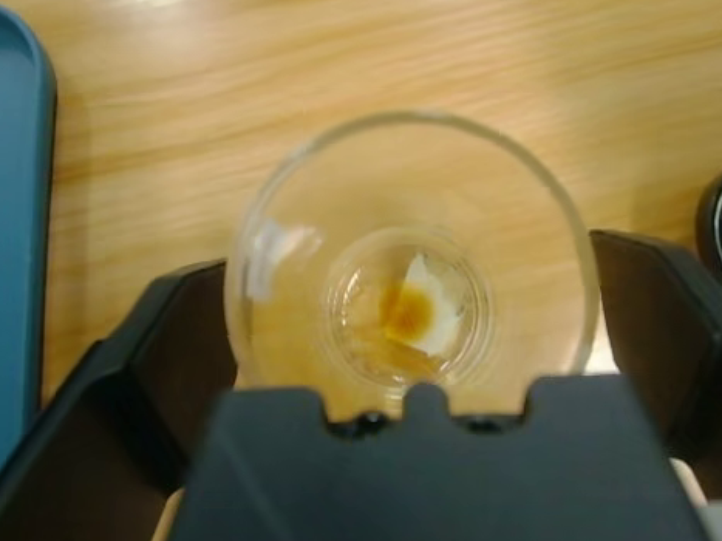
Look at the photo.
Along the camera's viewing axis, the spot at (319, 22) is 0.19 metres out.
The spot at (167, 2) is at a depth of 0.19 metres.
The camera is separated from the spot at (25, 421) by 0.16 metres.
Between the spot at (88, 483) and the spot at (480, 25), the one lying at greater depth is the spot at (480, 25).
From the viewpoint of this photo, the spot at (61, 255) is 0.18 metres away.
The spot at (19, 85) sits 0.19 metres from the camera.
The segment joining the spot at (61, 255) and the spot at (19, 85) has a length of 0.07 metres.
